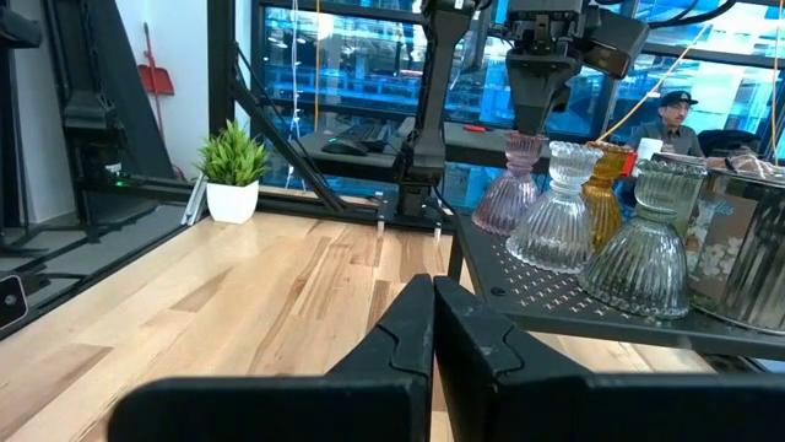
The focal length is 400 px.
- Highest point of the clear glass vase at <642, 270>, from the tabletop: 22.6 centimetres
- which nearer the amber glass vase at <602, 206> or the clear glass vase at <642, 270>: The clear glass vase
